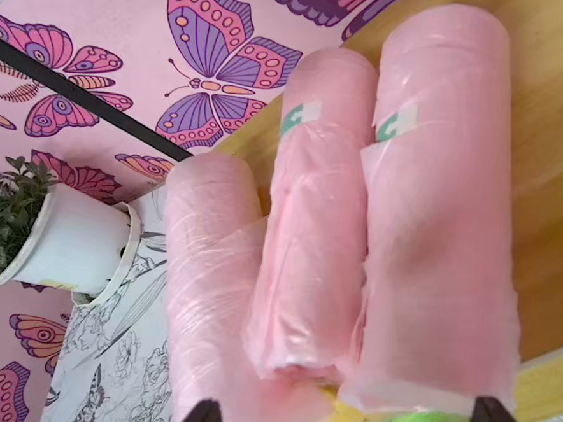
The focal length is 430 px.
true width of the pink roll located at (442, 328) (m) = 0.05
true length of the pink roll located at (442, 328) (m) = 0.14
the pink roll located at (442, 328) distance from lens (m) = 0.12
